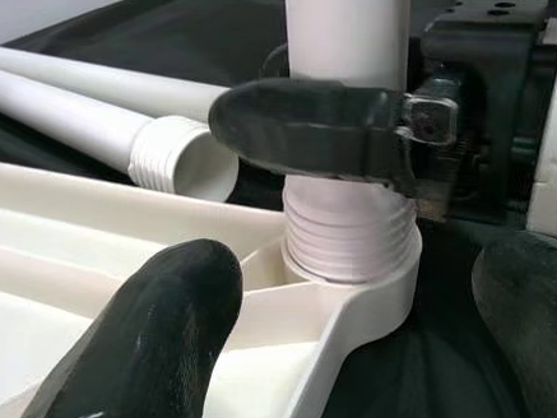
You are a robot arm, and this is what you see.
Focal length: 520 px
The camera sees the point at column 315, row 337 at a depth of 6.7 in.
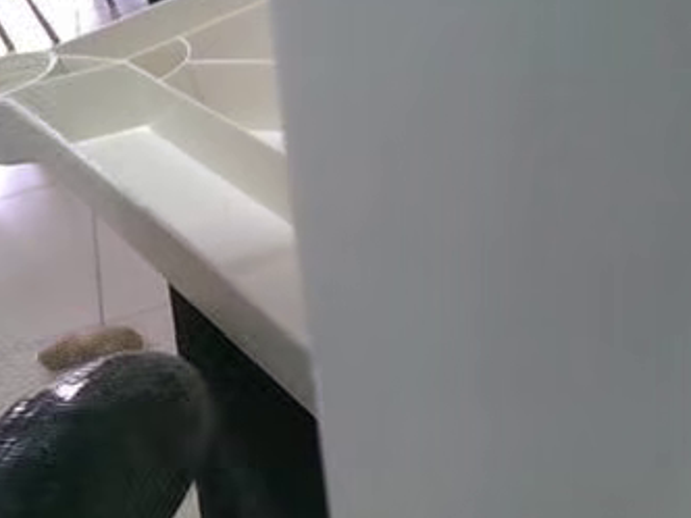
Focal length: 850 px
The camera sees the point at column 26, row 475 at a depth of 2.7 in.
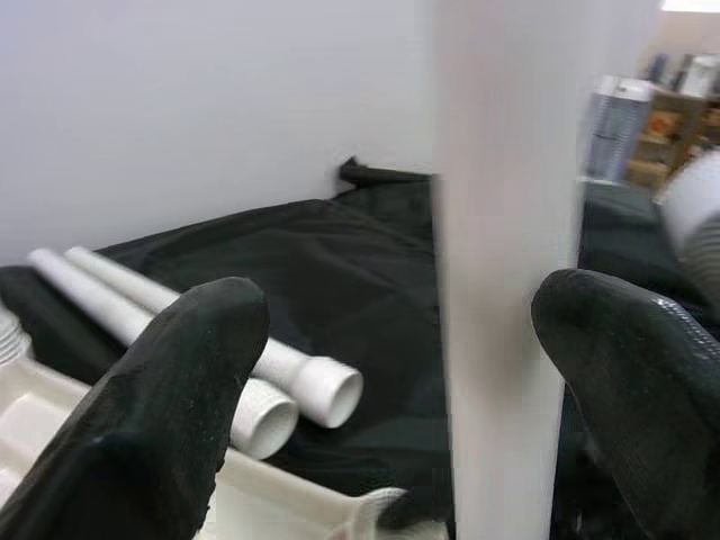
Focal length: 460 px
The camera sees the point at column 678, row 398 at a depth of 2.4 in.
